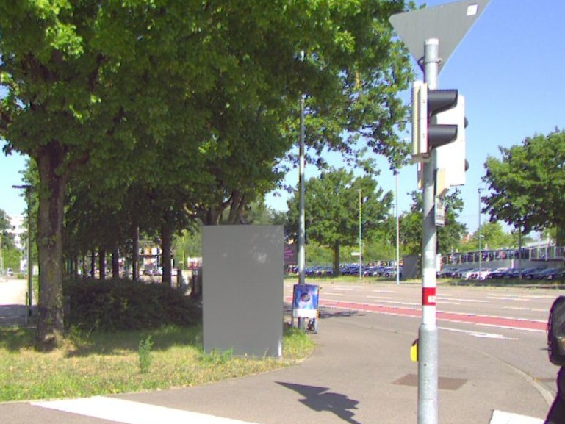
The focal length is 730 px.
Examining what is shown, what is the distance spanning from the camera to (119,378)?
959 cm

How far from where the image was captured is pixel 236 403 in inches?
327

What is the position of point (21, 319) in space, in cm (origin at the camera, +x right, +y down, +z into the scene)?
(-765, 299, 2047)

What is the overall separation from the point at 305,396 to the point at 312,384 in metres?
1.04

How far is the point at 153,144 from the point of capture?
13330 millimetres

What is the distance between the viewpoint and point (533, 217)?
60779mm

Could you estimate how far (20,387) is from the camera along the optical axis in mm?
8086

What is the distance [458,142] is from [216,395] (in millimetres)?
3987

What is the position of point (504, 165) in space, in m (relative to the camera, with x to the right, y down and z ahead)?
(15.25, -2.99, 56.83)

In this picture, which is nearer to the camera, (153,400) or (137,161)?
(153,400)

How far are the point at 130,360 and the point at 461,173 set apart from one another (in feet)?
21.9

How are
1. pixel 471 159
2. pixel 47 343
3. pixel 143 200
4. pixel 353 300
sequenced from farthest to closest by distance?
pixel 353 300 > pixel 143 200 > pixel 47 343 > pixel 471 159

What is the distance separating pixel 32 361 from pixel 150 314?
719cm

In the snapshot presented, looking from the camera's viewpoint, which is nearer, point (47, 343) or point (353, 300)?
point (47, 343)

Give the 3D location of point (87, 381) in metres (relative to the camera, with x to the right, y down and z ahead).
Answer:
(-2.51, 2.11, 9.08)

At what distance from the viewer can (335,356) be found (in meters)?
13.6

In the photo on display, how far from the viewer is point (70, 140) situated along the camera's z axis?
39.4 feet

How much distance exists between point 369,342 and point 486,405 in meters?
7.68

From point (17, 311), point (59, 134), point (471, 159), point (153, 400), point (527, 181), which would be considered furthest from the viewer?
point (527, 181)

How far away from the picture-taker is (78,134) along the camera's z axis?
39.7 ft

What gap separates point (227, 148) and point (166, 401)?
30.1 feet

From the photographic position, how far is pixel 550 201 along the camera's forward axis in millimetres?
55905

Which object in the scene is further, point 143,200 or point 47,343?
point 143,200
